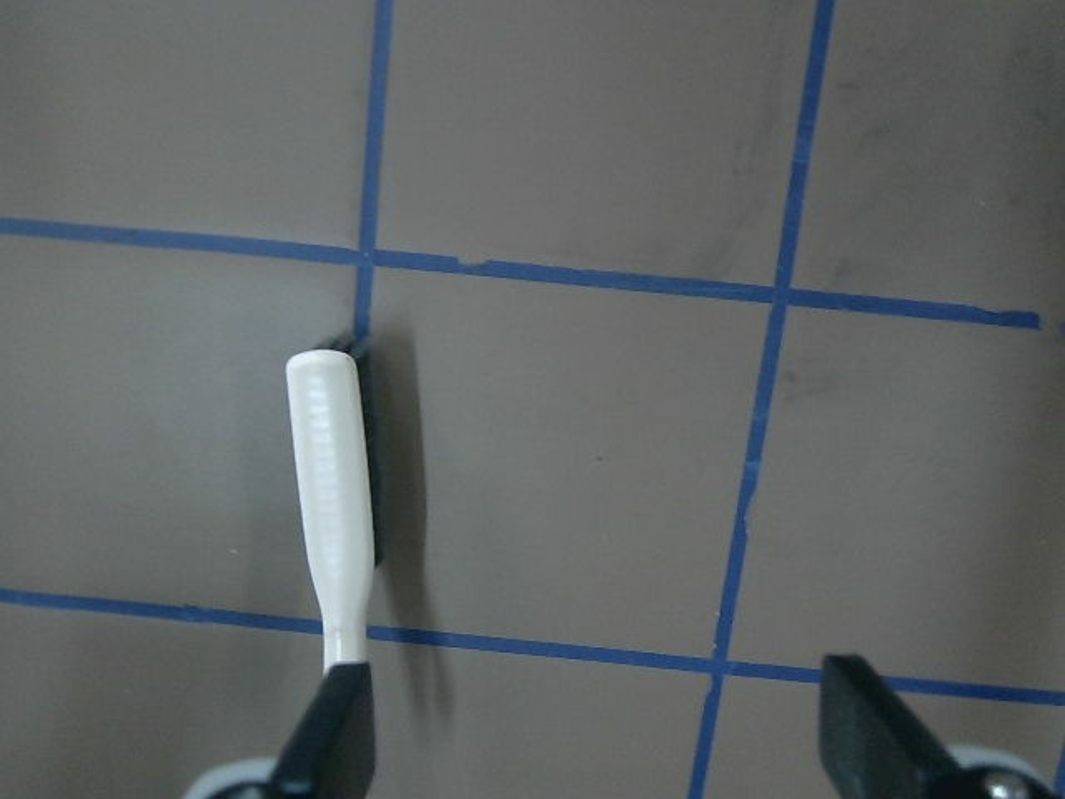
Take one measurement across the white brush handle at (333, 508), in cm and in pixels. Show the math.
Actual span: about 3.7 cm
Opposite edges: (302, 512), (370, 504)
Span in pixels = sqrt((370 - 302)^2 + (512 - 504)^2) = 68 px
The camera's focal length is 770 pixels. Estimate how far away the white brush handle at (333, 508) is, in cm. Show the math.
Depth = focal length * actual span / span in pixels = 770 * 3.7 / 68 = 41.9 cm
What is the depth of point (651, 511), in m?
0.48
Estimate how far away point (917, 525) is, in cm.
47.4
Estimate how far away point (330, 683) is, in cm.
13.7
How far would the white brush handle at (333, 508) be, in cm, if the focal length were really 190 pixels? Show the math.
Depth = focal length * actual span / span in pixels = 190 * 3.7 / 68 = 10.3 cm
